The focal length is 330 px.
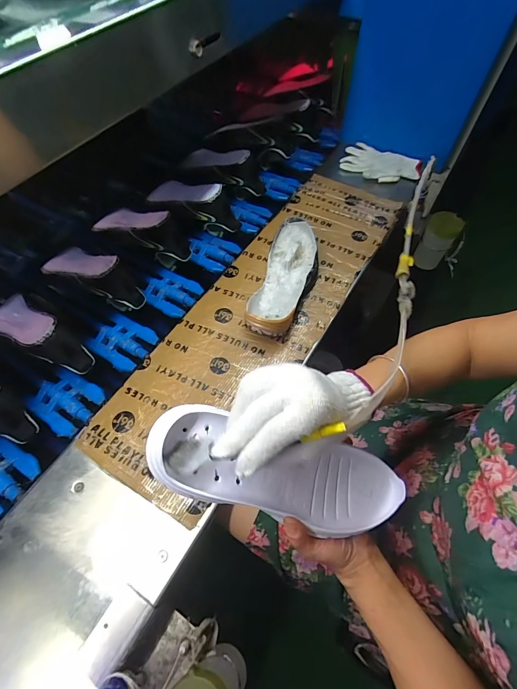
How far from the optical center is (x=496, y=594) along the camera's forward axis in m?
0.210

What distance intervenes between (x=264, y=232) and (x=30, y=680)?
75.2cm

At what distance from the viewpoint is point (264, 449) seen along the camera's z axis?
0.862ft

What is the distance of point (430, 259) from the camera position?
0.819 meters

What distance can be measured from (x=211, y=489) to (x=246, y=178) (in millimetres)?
698

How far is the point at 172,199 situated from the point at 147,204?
78mm

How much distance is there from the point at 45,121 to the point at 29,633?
0.874m

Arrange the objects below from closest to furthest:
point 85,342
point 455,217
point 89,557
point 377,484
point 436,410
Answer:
point 377,484
point 89,557
point 436,410
point 85,342
point 455,217

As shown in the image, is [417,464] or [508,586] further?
[417,464]

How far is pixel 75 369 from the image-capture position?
0.555 metres

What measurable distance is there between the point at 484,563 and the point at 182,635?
38.8 centimetres

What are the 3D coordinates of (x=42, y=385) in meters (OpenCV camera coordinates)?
(-0.377, 0.072, 0.580)

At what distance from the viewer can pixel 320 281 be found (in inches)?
25.53

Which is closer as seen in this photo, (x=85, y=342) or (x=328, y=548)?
(x=328, y=548)

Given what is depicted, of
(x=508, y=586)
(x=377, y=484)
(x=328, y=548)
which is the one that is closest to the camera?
(x=508, y=586)

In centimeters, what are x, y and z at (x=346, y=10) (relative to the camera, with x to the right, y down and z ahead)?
(18.7, -70.6, 70.1)

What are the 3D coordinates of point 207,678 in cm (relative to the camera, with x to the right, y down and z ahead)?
(-5.7, 38.0, 37.7)

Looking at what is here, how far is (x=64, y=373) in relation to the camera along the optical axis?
0.595 meters

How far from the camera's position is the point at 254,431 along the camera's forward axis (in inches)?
10.68

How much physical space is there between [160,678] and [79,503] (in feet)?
0.761

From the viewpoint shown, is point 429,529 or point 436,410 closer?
point 429,529

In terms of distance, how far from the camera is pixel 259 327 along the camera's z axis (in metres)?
0.532

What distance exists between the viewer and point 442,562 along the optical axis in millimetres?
369
